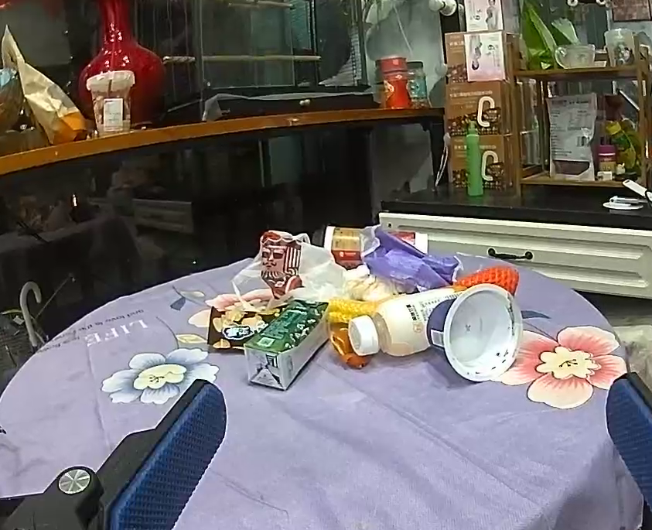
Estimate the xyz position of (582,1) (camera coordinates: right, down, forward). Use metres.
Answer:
(0.680, -0.739, 1.025)

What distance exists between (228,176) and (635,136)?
1.793 meters

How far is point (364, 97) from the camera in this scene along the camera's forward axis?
53.32 inches

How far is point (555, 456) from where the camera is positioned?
30.4 cm

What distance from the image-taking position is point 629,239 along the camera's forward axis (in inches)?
32.96

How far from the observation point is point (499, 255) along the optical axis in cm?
106.2

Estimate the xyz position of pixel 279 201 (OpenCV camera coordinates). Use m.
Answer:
(-0.196, -0.261, 1.962)

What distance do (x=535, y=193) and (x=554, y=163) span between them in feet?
0.339

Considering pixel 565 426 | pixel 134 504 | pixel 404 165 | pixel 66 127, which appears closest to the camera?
pixel 134 504

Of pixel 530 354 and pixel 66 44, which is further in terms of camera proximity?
pixel 66 44

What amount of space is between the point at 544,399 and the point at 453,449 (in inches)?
4.07

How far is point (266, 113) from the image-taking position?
1.107 meters

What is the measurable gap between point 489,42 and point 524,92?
183 mm

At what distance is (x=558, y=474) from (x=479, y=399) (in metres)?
0.119

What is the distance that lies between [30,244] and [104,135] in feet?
3.537

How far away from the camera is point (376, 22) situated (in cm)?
159.6

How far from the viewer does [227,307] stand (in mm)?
715

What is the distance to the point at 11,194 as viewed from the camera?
1.614 metres

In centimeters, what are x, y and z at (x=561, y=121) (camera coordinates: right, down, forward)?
(60.5, -37.7, 109.1)

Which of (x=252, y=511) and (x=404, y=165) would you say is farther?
(x=404, y=165)

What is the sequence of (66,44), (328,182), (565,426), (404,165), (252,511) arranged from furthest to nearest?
(328,182)
(404,165)
(66,44)
(565,426)
(252,511)

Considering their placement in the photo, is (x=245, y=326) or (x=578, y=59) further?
(x=578, y=59)

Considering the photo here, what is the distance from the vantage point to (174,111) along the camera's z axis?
43.60 inches
